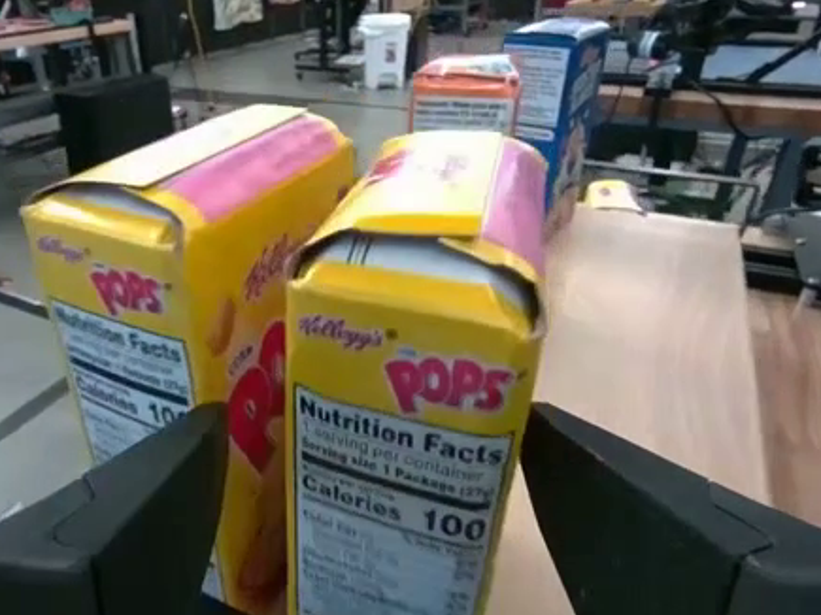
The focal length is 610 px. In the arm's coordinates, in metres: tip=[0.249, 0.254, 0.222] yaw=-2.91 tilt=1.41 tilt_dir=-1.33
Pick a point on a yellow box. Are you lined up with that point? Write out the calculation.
Yellow box: at (418, 319)
Spot straight below the gripper: (383, 432)
Error right in the picture ≈ 0.004 m
Error up in the picture ≈ -0.013 m (measured parallel to the ground, though from here the point appears above the landing spot)
Picture right, in the arm's axes = (cos(yaw), sin(yaw)) = (cos(-2.91), sin(-2.91)) = (-0.973, -0.230)
Picture up, in the arm's axes = (-sin(yaw), cos(yaw)) = (0.230, -0.973)
Move = error right * picture right + error up * picture up = 0.004 * (-0.973, -0.230) + (-0.013) * (0.230, -0.973) = (-0.007, 0.012) m
Goal = tip + move = (0.249, 0.254) + (-0.007, 0.012) = (0.242, 0.266) m
Length of the move = sqrt((-0.007)^2 + 0.012^2) = 0.014 m
Lined up (within 0.02 m)? 0.014 < 0.02, so yes
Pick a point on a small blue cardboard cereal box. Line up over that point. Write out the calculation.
Small blue cardboard cereal box: at (555, 48)
Spot straight below the gripper: (383, 432)
Error right in the picture ≈ 0.113 m
Error up in the picture ≈ 0.269 m
Picture right, in the arm's axes = (cos(yaw), sin(yaw)) = (cos(-2.91), sin(-2.91)) = (-0.973, -0.230)
Picture up, in the arm's axes = (-sin(yaw), cos(yaw)) = (0.230, -0.973)
Move = error right * picture right + error up * picture up = 0.113 * (-0.973, -0.230) + 0.269 * (0.230, -0.973) = (-0.048, -0.288) m
Goal = tip + move = (0.249, 0.254) + (-0.048, -0.288) = (0.201, -0.034) m
Length of the move = sqrt((-0.048)^2 + (-0.288)^2) = 0.292 m
Lined up already (within 0.02 m)? 0.292 >= 0.02, so no
